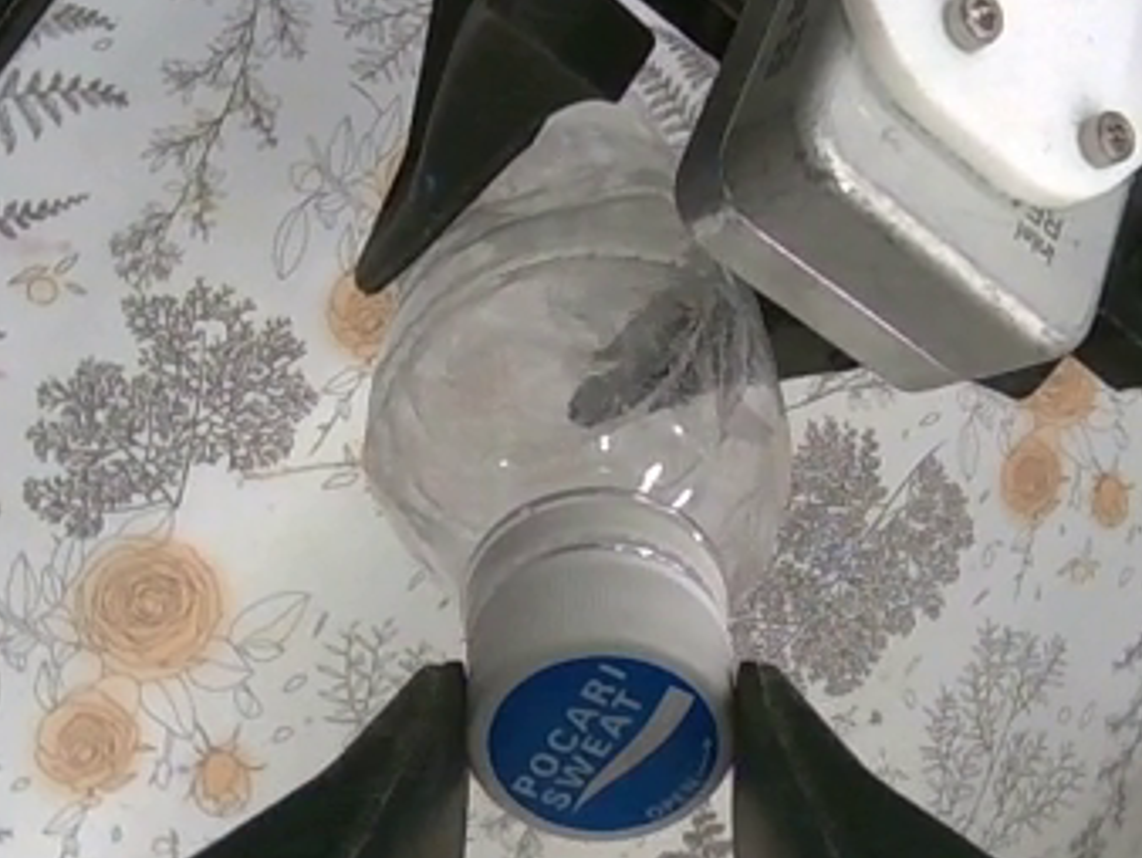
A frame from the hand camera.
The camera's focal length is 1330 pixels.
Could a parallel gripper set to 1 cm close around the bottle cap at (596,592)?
No
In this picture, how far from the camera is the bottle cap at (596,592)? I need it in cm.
Approx. 14.0 cm
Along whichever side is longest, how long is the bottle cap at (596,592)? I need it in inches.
Approx. 1.5 in
